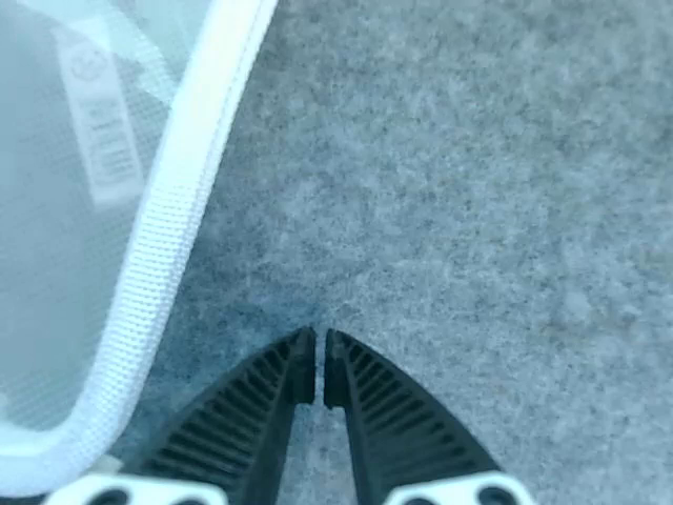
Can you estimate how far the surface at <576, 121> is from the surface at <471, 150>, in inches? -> Roughly 1.3 in.
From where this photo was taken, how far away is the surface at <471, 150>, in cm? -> Roughly 14.4 cm.
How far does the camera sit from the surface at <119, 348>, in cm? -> Roughly 9.5 cm.
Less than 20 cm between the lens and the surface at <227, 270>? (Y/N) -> Y.
